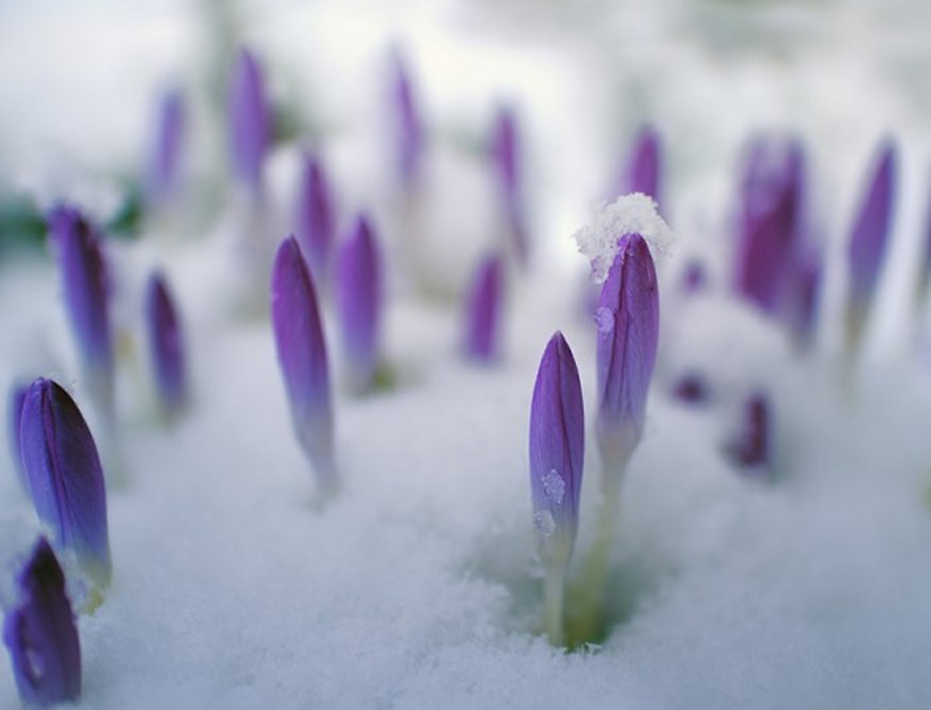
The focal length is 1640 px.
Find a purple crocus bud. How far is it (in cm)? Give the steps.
Location: (303, 356)
Edges: (285, 239), (325, 487)
Size in pixels = √((325 - 285)² + (487 - 239)²) = 251 px
Real size ≈ 3.8 cm
Depth = focal length × real size / size in pixels = 1640 × 3.8 / 251 = 24.8 cm
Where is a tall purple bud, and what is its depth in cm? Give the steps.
Location: (625, 354)
Edges: (612, 489), (636, 234)
Size in pixels = √((636 - 612)² + (489 - 234)²) = 256 px
Real size ≈ 3.6 cm
Depth = focal length × real size / size in pixels = 1640 × 3.6 / 256 = 23.1 cm
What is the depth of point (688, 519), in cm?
26.8
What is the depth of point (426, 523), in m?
0.253
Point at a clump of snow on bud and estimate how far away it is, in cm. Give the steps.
Location: (617, 228)
Edges: (579, 250), (659, 213)
Size in pixels = √((659 - 579)² + (250 - 213)²) = 88 px
Real size ≈ 1.2 cm
Depth = focal length × real size / size in pixels = 1640 × 1.2 / 88 = 22.4 cm
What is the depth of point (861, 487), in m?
0.292
